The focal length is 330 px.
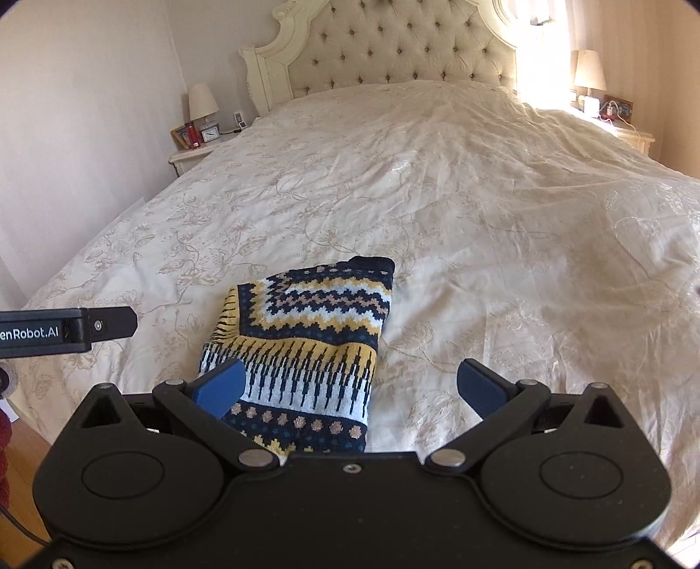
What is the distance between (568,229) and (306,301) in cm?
41.5

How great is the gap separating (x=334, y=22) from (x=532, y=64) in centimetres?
116.7

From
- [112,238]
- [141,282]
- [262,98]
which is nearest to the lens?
[141,282]

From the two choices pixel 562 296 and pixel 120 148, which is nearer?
pixel 562 296

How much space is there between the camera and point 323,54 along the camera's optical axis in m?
1.554

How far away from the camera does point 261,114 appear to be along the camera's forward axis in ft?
6.108

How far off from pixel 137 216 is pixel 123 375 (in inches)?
24.66

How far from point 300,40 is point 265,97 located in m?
0.441

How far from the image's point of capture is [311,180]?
0.809 metres

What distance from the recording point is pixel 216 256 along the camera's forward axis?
1.959ft

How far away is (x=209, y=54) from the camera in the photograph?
5.378ft

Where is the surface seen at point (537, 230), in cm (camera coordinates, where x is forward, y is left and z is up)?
(46.6, -30.0, 9.5)

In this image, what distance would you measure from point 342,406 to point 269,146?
1.121 metres

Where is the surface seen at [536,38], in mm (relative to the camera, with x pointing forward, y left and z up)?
(1230, -1048, 1433)

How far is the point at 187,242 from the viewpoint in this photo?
65.6 centimetres

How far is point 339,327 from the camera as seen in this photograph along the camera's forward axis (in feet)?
1.188

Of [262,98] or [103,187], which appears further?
[262,98]

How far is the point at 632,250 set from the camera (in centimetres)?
33.1

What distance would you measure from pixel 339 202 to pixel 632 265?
0.567m

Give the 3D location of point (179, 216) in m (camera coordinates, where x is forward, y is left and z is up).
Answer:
(0.777, 0.469, 0.195)

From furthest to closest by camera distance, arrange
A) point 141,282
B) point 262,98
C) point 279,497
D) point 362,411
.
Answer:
1. point 262,98
2. point 141,282
3. point 362,411
4. point 279,497

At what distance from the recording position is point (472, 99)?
128.5 cm

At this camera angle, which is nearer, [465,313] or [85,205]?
[465,313]
